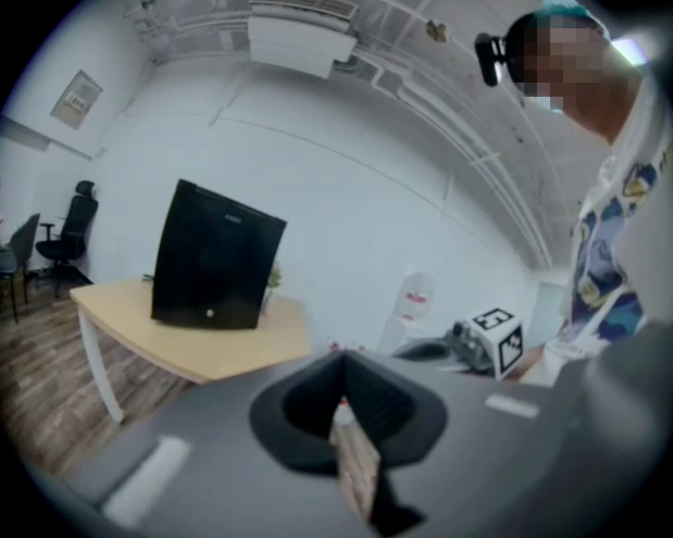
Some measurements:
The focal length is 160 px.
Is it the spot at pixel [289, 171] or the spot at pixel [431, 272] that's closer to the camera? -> the spot at pixel [289, 171]
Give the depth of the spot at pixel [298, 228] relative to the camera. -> approximately 1.32 m
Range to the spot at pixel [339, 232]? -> approximately 1.40 m
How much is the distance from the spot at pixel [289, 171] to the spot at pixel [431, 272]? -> approximately 1.75 m
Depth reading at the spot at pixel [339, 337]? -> approximately 1.48 m
